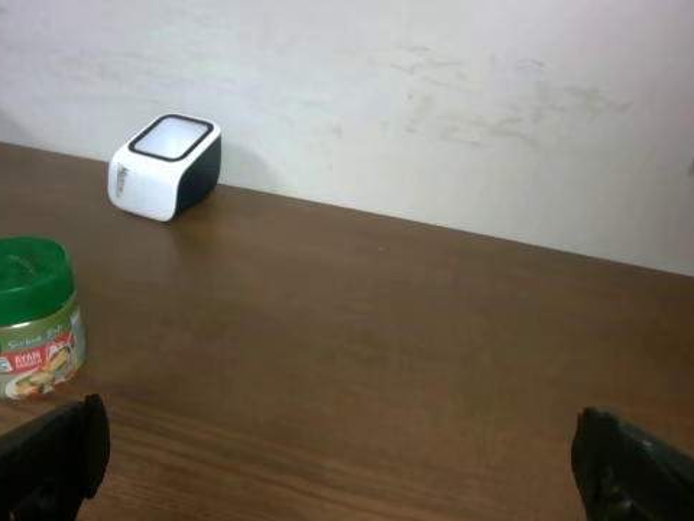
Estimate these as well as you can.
Question: Kindly provide the distance between pixel column 120, row 374 and pixel column 164, row 171. (Unit: millimetres) A rough figure will do. Leave out the unit.
Answer: 253

Question: Kindly provide the distance between pixel column 74, row 349 and pixel column 499, row 323. (Unit: millimetres) A rough figure will do. Leave out the unit.
Answer: 360

Question: Kindly provide the distance between pixel column 266, row 423 and pixel column 457, row 492. (Unit: millimetres) A rough figure will do. Leave out the unit.
Answer: 125

